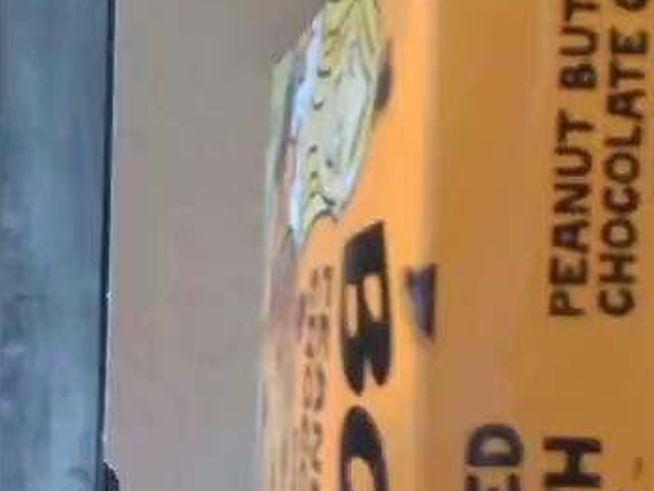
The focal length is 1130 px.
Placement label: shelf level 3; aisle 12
Q: Give the depth of pixel (453, 407) relative to the camera. Use centimeters. Spell it out.
A: twelve centimetres
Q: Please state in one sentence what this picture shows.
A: The picture shows a close, slightly blurred view of an orange printed package with dark lettering, turned on its side, next to a plain brownish-grey surface.
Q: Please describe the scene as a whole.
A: An orange package with dark lettering and a yellow illustrated design fills the right side of the view, with its text running vertically. To its left is a plain brownish-grey surface, and a blue-grey strip runs along the far left edge. The image is somewhat blurred.
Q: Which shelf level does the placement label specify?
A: Shelf level 3.
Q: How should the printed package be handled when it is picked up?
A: It should be gripped gently by its opposite sides so that it is not crushed.
